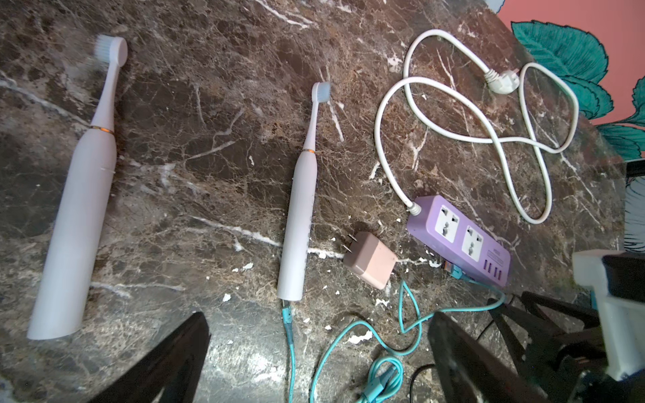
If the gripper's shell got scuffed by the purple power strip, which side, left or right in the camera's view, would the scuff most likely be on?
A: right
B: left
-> A
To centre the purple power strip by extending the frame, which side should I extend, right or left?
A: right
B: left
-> A
